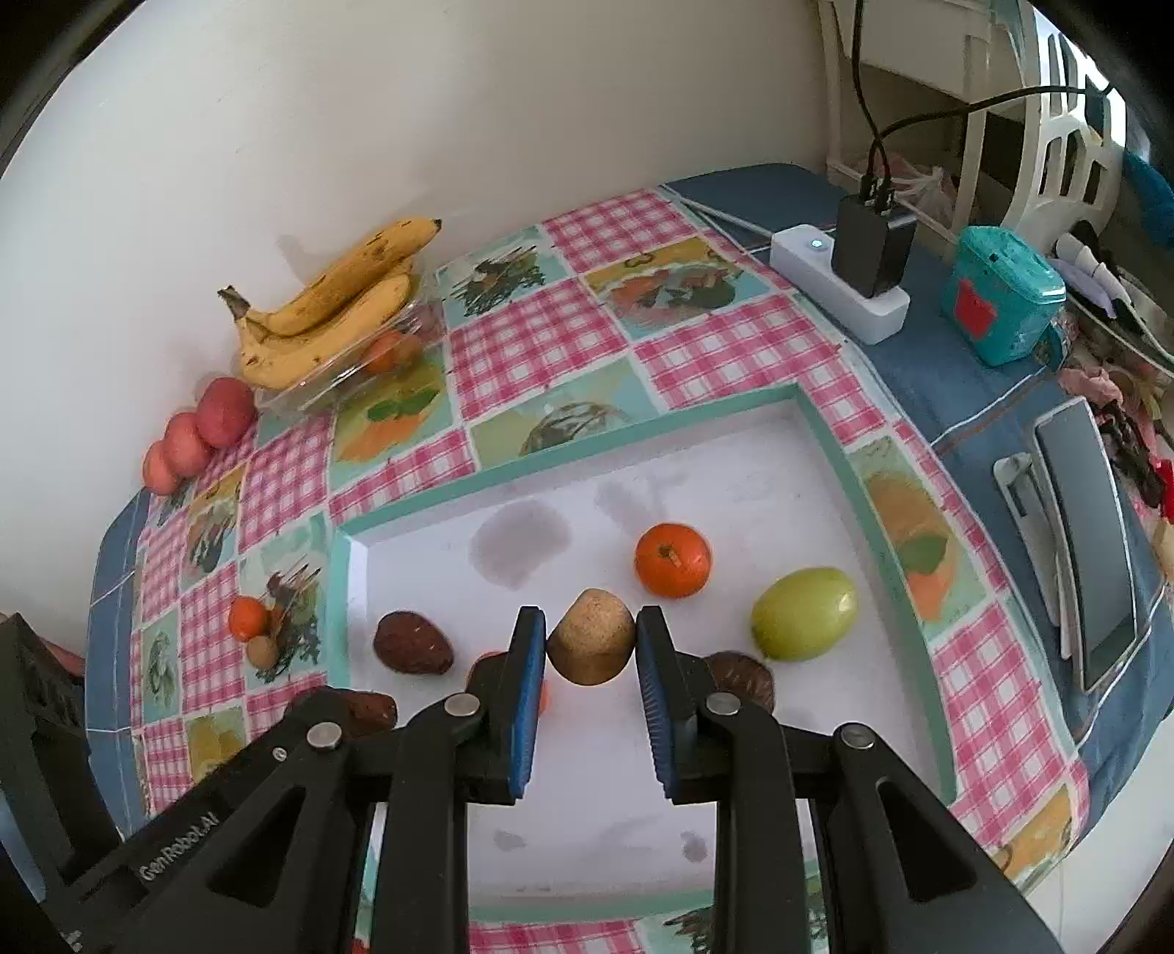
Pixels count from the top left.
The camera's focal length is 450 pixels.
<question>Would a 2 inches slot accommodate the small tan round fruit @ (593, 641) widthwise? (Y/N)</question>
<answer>Y</answer>
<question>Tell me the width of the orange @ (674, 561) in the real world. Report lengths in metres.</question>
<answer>I'd say 0.036 metres.</answer>
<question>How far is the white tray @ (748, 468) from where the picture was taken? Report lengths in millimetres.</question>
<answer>I'd estimate 239 millimetres.</answer>
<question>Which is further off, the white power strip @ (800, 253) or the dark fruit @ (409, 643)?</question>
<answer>The more distant is the white power strip.</answer>
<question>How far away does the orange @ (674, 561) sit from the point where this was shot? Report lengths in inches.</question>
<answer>I'd say 7.8 inches.</answer>
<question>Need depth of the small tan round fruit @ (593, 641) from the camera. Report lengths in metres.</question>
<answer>Looks like 0.115 metres.</answer>
